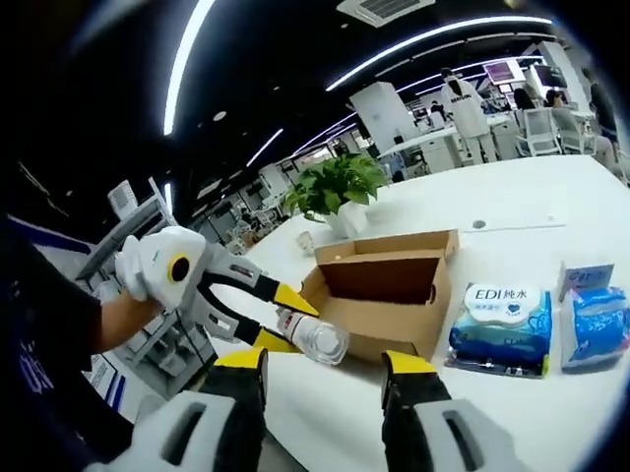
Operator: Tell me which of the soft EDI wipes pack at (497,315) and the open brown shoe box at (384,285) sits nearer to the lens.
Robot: The soft EDI wipes pack.
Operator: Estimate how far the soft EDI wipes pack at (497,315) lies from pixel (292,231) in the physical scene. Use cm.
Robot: 131.2 centimetres.
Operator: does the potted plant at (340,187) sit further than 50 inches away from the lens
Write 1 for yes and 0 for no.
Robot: 0
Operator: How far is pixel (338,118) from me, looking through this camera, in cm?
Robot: 502.7 centimetres.
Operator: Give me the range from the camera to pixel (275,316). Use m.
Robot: 0.574 metres.
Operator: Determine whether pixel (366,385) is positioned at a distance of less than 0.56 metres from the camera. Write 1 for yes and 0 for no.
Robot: 1
